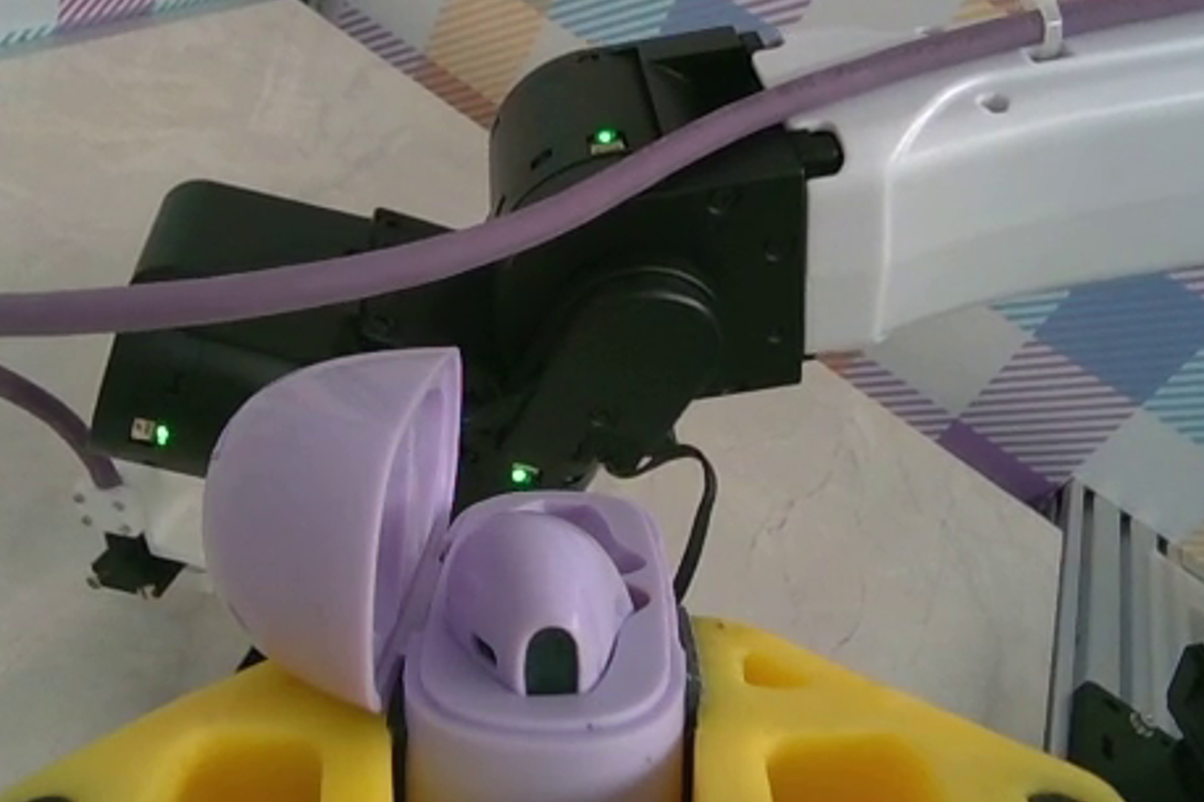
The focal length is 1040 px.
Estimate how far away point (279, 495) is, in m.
0.068
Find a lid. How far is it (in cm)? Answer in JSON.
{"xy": [329, 487], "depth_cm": 6.7}
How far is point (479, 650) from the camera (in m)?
0.069
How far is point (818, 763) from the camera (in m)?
0.067
